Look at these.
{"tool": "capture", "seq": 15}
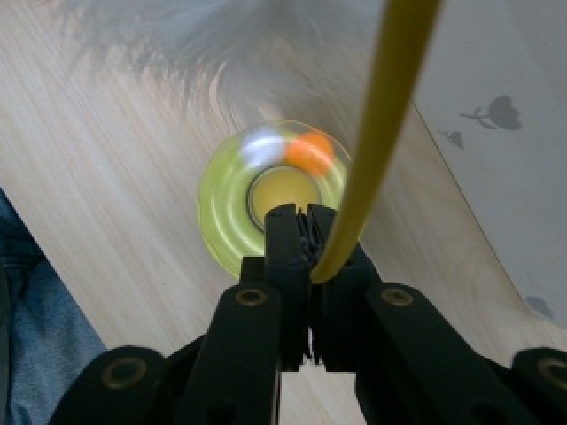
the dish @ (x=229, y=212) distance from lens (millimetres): 168
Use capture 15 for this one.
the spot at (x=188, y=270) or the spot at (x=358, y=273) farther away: spot at (x=188, y=270)
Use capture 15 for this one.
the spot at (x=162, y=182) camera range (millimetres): 260
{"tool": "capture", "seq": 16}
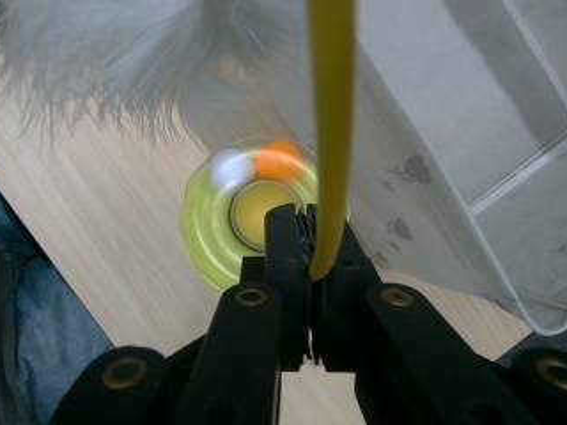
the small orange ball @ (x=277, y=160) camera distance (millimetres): 171
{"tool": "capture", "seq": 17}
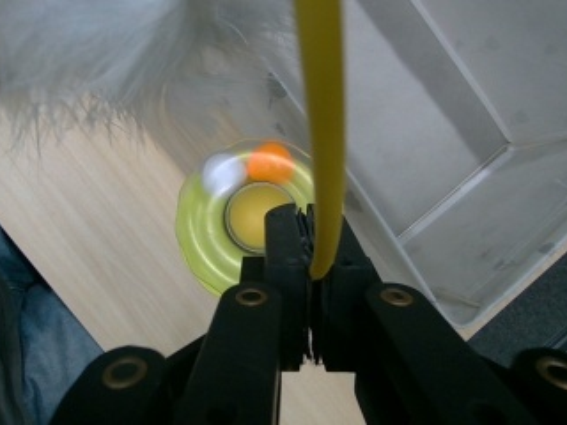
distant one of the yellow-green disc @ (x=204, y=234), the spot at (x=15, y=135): spot at (x=15, y=135)
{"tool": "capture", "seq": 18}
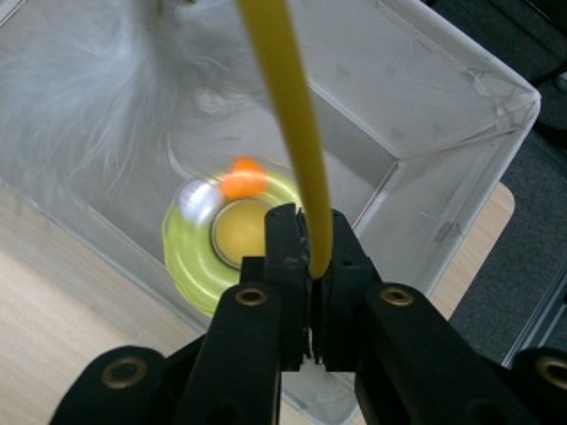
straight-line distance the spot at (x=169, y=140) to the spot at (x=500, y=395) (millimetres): 413
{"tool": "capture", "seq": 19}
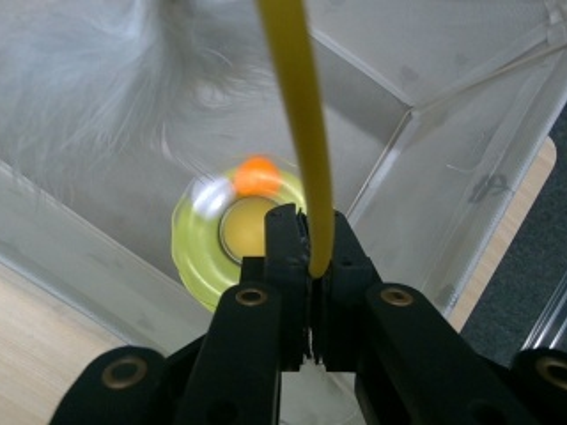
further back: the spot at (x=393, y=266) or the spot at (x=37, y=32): spot at (x=37, y=32)
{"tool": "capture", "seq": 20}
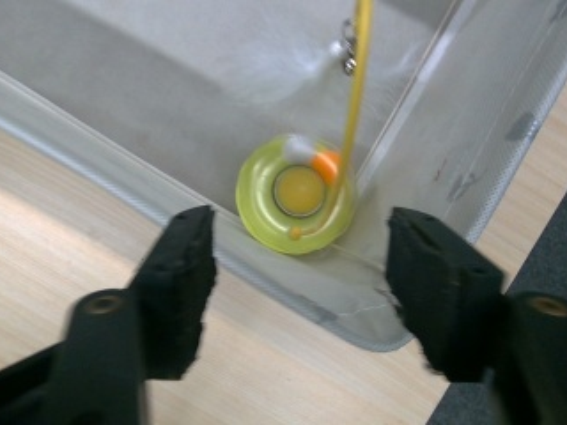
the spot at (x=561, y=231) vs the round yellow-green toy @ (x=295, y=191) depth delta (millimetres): 686
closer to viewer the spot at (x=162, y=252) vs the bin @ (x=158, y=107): spot at (x=162, y=252)
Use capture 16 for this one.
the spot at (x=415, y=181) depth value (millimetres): 232
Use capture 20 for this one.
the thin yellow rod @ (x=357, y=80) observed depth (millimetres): 323
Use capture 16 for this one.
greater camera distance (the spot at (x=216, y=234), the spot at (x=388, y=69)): spot at (x=388, y=69)
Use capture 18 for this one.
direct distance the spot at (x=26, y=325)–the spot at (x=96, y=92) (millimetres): 256
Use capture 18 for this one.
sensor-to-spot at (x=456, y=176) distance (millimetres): 327
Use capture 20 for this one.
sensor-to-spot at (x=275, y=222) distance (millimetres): 286
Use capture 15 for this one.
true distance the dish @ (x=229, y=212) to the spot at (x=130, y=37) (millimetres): 166
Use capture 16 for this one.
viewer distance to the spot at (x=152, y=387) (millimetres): 53
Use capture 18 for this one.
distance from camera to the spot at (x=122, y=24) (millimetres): 421
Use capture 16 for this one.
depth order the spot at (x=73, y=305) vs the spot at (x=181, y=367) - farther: spot at (x=73, y=305)
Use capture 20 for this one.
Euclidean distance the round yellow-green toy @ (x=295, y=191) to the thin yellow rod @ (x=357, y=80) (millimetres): 114
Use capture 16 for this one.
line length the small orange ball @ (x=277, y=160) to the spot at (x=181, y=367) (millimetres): 117
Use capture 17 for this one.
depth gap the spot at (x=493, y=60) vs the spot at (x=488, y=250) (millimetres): 108
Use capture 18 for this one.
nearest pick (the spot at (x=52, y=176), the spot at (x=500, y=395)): spot at (x=500, y=395)
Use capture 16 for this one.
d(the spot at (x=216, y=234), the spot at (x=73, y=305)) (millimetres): 313
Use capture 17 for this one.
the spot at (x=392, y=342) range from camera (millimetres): 62
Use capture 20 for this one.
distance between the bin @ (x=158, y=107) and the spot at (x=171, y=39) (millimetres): 58
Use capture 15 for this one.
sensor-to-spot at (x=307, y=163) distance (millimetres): 173
